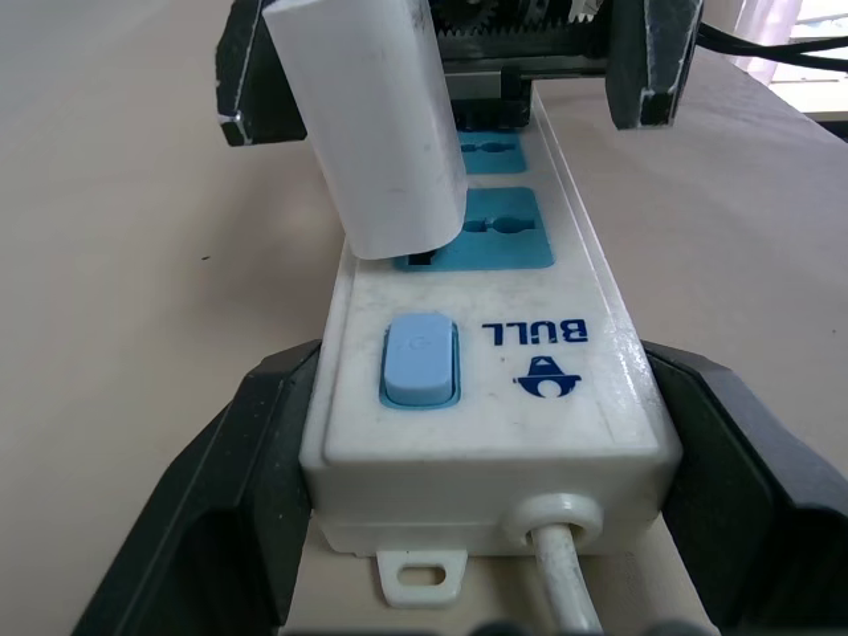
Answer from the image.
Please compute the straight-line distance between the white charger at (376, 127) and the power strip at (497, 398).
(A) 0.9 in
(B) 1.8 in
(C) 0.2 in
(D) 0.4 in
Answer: (B)
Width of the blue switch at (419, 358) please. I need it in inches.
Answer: 0.5 in
